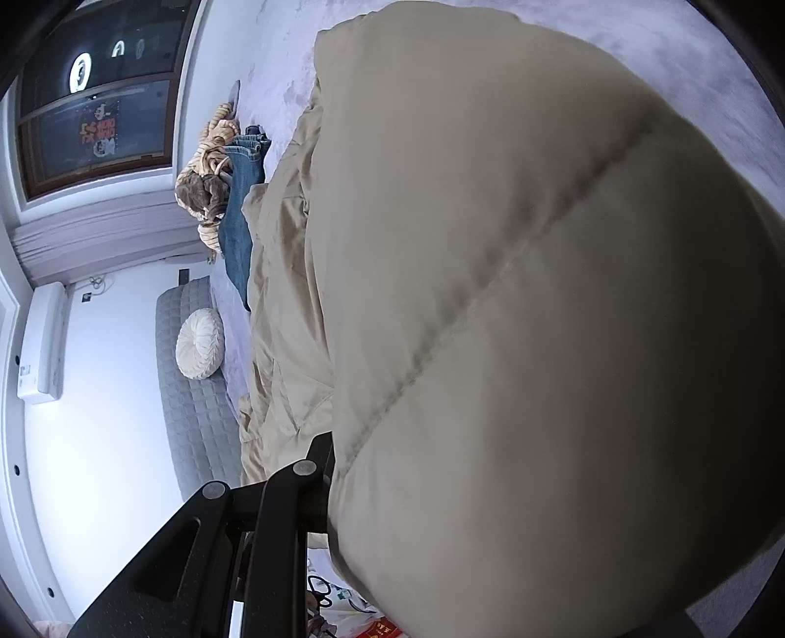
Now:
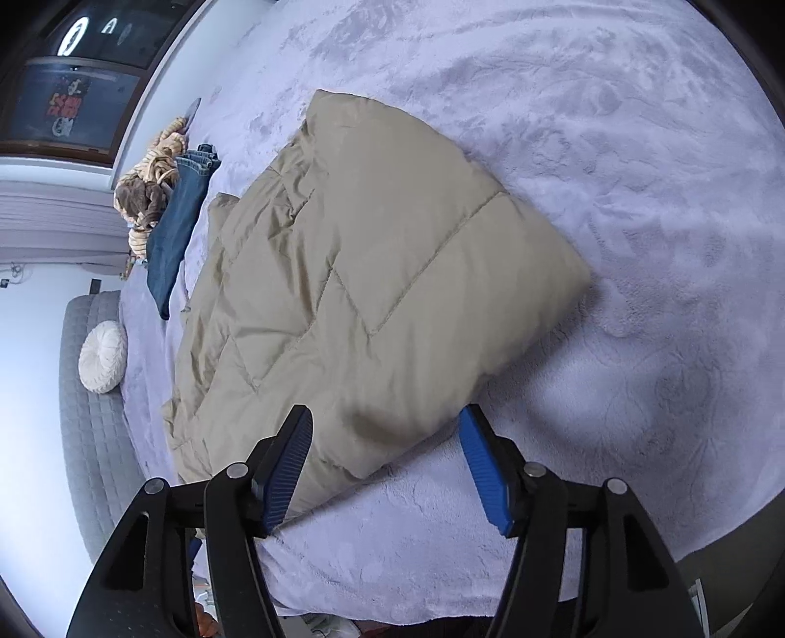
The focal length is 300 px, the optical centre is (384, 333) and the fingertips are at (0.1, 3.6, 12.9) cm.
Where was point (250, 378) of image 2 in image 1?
[292, 415]
